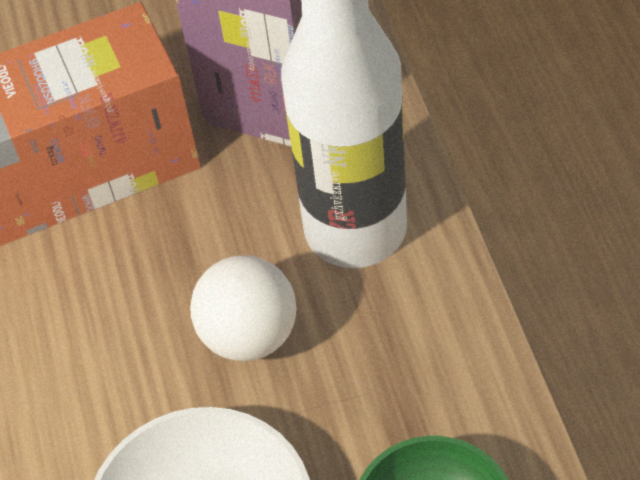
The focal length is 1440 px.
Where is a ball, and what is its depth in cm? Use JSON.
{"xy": [243, 308], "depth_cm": 74.4}
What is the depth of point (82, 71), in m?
0.793
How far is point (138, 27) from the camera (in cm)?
80.8
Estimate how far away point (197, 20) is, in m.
0.795
